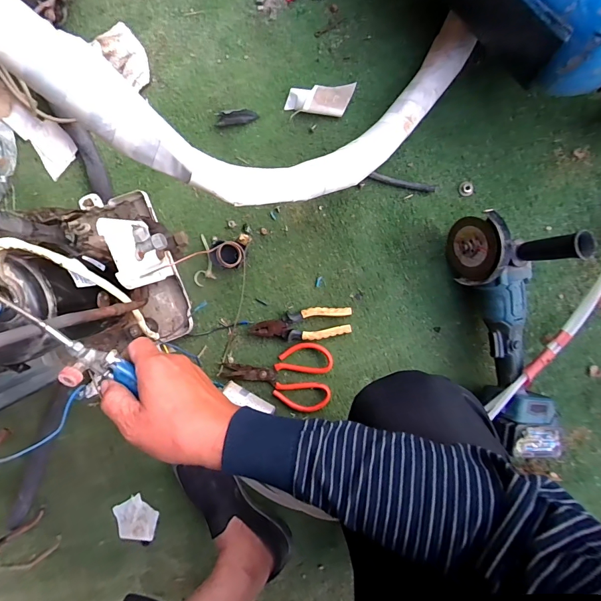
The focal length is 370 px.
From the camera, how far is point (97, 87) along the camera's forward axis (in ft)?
0.921

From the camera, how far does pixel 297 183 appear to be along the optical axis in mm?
458

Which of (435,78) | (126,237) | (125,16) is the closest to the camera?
(126,237)

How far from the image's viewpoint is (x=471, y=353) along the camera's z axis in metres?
0.646

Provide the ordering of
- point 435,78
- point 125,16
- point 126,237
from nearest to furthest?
1. point 126,237
2. point 435,78
3. point 125,16

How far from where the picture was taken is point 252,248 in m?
0.637

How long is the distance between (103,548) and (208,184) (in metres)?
0.798

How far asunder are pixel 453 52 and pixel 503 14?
79 millimetres

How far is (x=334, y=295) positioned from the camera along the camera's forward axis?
2.066 feet

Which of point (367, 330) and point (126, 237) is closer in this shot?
point (126, 237)

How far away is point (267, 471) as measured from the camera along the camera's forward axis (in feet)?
0.983

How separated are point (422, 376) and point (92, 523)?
29.25 inches

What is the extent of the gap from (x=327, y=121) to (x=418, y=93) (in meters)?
0.138

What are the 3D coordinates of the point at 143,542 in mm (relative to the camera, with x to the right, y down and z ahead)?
(-317, 487, 745)

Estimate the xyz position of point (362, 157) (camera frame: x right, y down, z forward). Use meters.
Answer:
(0.086, -0.200, 0.516)

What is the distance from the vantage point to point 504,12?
1.479 feet

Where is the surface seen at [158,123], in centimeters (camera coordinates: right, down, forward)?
(-12.4, -15.4, 31.6)

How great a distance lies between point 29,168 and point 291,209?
0.482 meters

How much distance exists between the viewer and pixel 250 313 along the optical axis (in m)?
0.655

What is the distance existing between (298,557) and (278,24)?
969 millimetres

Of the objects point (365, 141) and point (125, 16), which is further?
point (125, 16)

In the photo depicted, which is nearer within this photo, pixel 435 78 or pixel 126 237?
pixel 126 237

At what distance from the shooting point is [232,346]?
665 millimetres
